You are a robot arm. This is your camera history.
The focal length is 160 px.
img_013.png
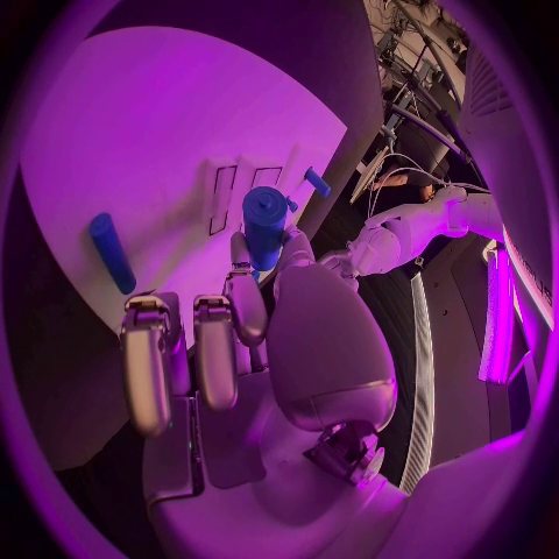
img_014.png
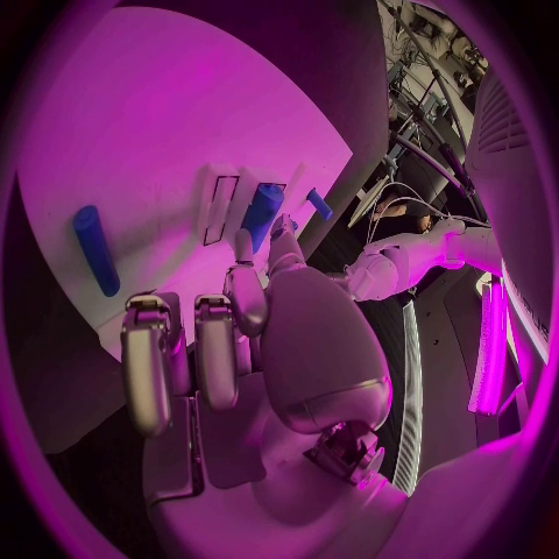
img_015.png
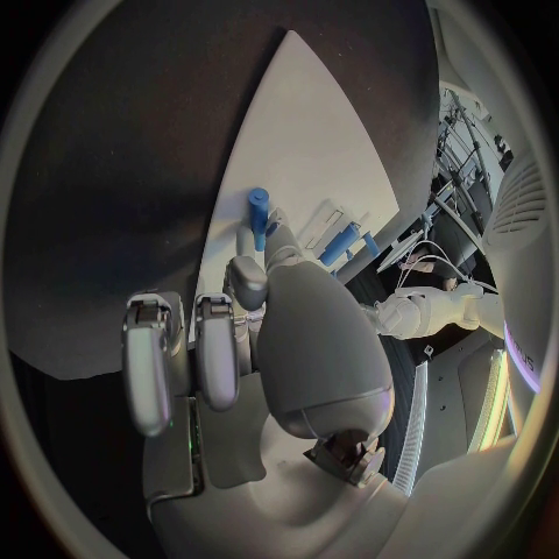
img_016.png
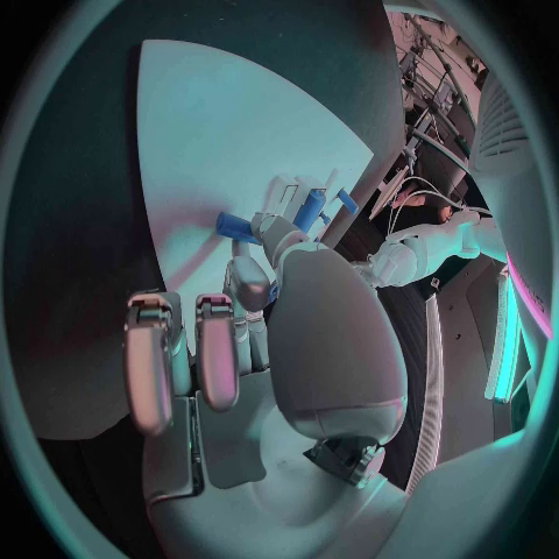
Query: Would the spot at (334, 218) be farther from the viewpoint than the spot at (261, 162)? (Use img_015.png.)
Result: Yes
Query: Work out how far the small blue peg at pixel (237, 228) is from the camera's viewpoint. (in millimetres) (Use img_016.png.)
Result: 129
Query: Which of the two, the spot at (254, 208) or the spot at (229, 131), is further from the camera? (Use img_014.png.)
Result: spot at (254, 208)
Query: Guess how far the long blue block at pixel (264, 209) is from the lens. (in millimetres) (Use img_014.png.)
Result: 127
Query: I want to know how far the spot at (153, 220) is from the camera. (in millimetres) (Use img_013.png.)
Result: 90
